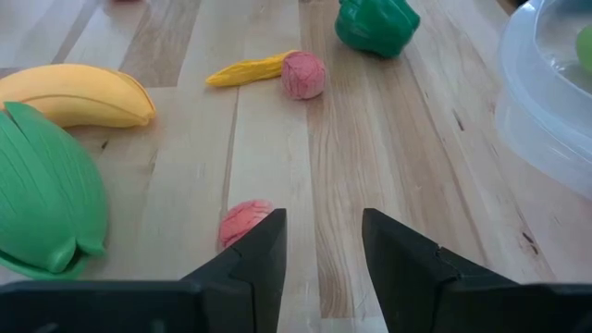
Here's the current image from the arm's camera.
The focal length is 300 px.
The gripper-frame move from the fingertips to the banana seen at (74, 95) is 13.2 centimeters left, 3.6 centimeters up and 6.9 centimeters forward.
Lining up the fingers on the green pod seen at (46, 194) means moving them 10.9 centimeters left and 0.5 centimeters up.
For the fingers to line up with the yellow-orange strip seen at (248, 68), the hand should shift 4.3 centimeters left.
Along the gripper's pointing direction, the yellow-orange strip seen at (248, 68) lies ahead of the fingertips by 11.3 centimeters.
